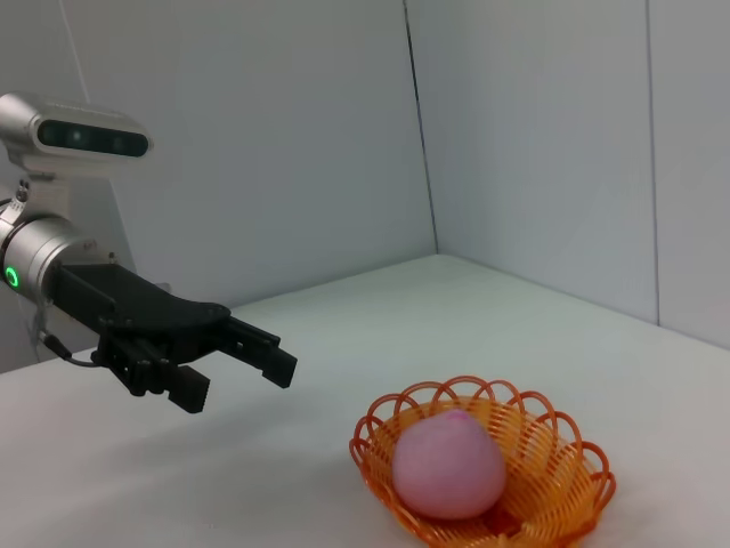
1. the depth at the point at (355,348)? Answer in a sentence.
From where the picture was taken, the point at (355,348) is about 0.68 meters away.
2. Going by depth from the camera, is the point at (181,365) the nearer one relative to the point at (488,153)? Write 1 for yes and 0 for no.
1
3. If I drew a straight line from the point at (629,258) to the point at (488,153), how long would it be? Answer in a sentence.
The point at (488,153) lies at a distance from the point at (629,258) of about 0.22 meters.
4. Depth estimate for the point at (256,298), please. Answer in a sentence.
Looking through the camera, the point at (256,298) is about 0.88 meters away.
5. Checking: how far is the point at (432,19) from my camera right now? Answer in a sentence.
The point at (432,19) lies at roughly 0.81 meters from the camera.
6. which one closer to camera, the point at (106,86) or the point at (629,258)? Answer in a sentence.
The nearer to the camera, of the point at (106,86) and the point at (629,258), is the point at (629,258).
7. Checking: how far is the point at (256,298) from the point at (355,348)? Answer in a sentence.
The vector from the point at (256,298) to the point at (355,348) has a length of 0.25 meters.
